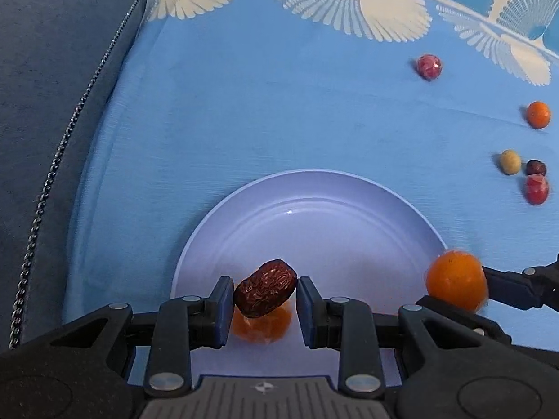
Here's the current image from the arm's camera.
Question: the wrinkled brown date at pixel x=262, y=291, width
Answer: 1.9 centimetres

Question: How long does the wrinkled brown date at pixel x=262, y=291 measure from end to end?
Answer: 3.0 centimetres

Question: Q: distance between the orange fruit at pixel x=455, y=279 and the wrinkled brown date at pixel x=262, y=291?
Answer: 10.1 centimetres

